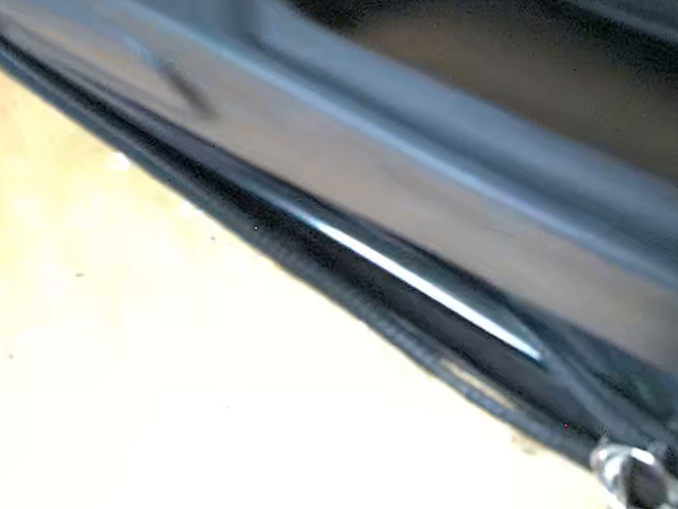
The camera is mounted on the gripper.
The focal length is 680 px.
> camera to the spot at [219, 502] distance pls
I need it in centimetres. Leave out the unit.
20.4
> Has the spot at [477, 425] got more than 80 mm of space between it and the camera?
yes
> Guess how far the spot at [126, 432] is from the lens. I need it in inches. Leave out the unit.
8.7
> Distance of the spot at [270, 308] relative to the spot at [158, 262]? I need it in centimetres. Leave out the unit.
4.0
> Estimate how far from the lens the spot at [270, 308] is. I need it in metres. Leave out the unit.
0.223
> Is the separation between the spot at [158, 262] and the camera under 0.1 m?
no
